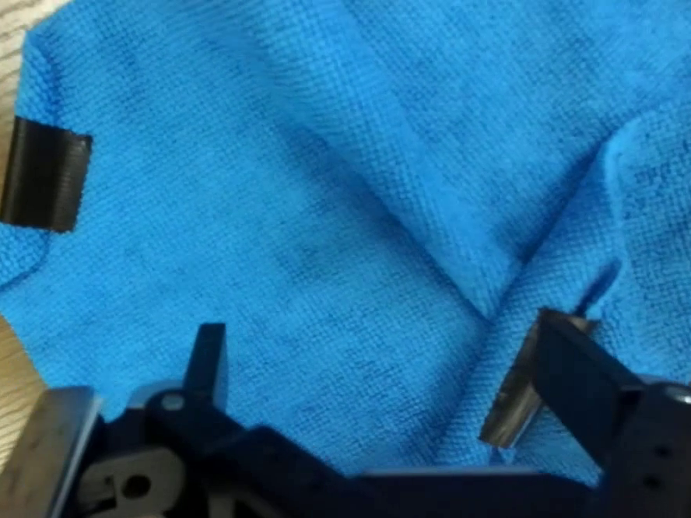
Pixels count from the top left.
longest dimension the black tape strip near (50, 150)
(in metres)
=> 0.032 m
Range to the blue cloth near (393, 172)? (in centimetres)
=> 17.1 cm
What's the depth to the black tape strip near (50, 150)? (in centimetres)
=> 17.3 cm
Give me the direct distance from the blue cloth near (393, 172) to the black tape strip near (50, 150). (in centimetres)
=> 10.4 cm
